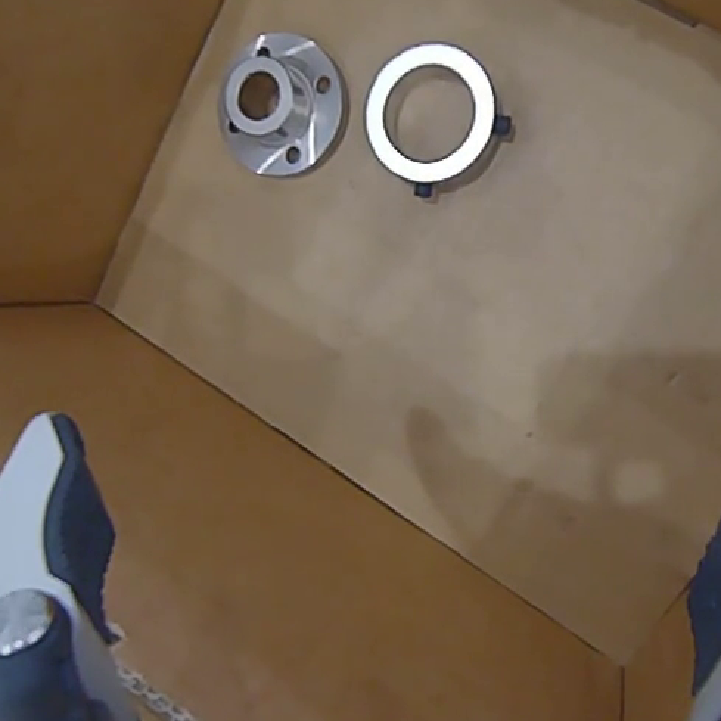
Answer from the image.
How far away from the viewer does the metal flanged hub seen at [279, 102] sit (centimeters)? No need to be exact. Approximately 29cm
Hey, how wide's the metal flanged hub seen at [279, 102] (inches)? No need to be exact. Approximately 2in
